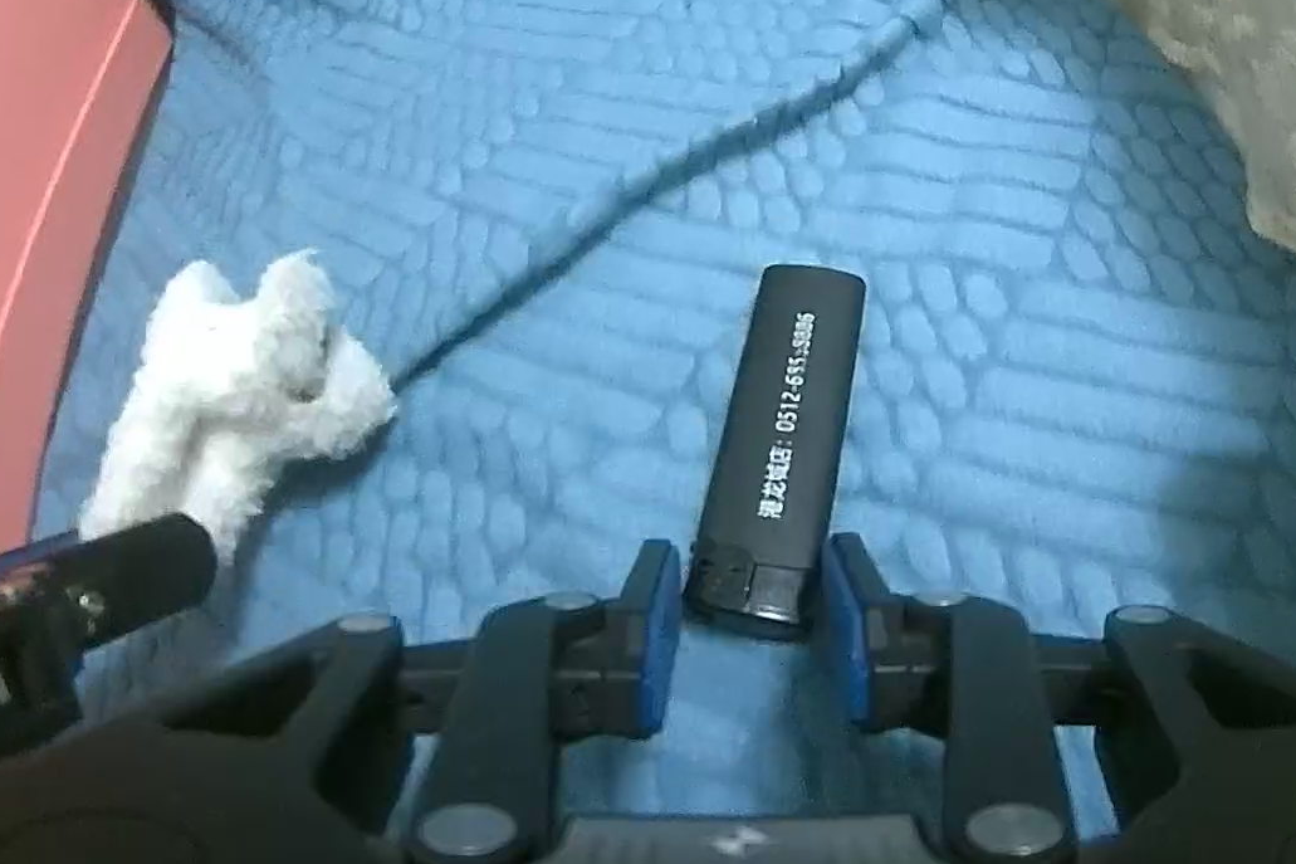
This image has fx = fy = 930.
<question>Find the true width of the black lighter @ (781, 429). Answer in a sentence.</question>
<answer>The black lighter @ (781, 429) is approximately 2.4 centimetres in width.</answer>
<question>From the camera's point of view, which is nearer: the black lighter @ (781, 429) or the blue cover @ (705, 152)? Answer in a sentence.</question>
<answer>For the black lighter @ (781, 429) versus the blue cover @ (705, 152), closer to the camera is the black lighter.</answer>
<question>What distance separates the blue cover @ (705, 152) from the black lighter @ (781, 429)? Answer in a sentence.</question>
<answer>The actual distance between the blue cover @ (705, 152) and the black lighter @ (781, 429) is close to 9.8 centimetres.</answer>
